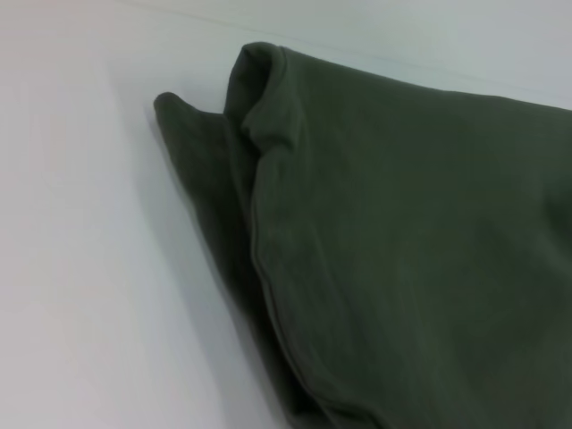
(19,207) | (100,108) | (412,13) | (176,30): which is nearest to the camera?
(19,207)

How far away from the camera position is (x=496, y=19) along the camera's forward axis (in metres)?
0.65

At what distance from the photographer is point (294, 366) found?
22.1 cm

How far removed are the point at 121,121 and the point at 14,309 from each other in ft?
0.37

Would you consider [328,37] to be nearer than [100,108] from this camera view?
No

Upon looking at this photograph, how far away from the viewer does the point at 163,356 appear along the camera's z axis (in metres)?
0.20

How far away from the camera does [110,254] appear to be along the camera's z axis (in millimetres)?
220

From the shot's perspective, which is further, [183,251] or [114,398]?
[183,251]

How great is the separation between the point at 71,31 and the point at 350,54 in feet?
0.70

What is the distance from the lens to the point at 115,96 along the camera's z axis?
28.0cm

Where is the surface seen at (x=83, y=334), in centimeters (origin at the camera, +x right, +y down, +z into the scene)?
(-7.0, 4.2, 19.5)

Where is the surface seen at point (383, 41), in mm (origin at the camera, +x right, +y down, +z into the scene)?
(88, -150, 466)

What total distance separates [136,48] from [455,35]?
1.187 ft

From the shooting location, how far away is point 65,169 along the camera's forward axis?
237 millimetres

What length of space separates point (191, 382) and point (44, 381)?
5.0 centimetres

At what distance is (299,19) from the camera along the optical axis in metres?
0.42

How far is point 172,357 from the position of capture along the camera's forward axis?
204mm

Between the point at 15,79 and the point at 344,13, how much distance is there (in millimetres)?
294

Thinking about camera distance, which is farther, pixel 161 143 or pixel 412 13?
pixel 412 13

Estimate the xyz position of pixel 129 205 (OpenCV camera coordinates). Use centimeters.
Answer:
(-6.6, -0.6, 24.0)

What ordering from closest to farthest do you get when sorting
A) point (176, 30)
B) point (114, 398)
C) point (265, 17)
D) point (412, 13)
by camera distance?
point (114, 398)
point (176, 30)
point (265, 17)
point (412, 13)

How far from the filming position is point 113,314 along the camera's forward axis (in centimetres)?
20.5

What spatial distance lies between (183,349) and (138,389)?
0.076ft
